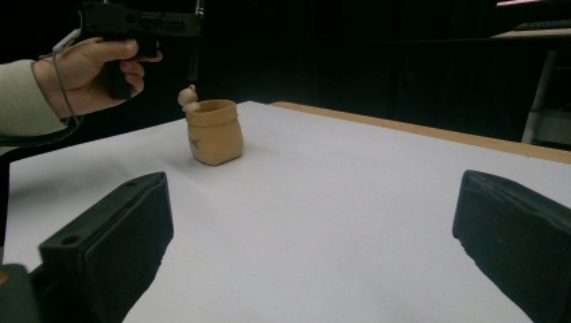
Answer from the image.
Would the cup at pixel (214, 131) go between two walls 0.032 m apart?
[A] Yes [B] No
[B] No
